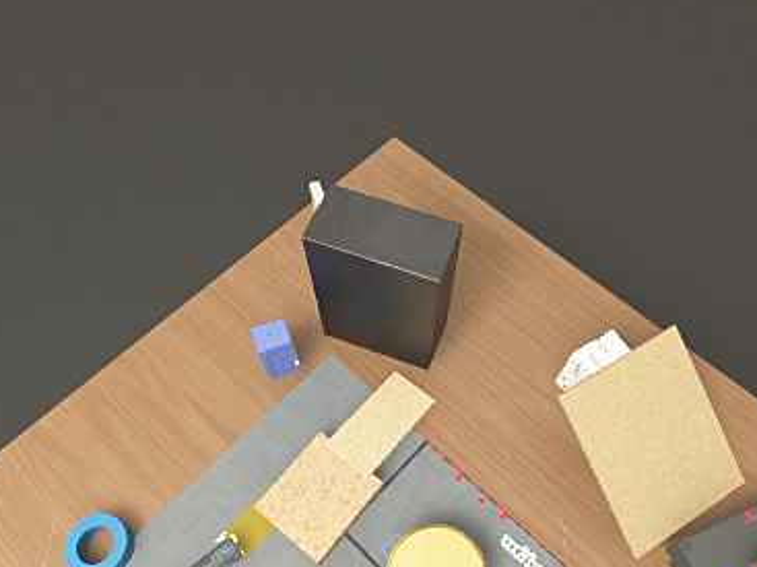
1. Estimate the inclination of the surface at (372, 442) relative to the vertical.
78 deg
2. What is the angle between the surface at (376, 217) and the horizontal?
0 deg
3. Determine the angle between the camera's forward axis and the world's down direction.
31 deg
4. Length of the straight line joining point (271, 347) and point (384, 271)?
5.6 inches
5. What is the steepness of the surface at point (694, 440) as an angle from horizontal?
29 deg
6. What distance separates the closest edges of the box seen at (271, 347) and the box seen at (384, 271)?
1.3 inches
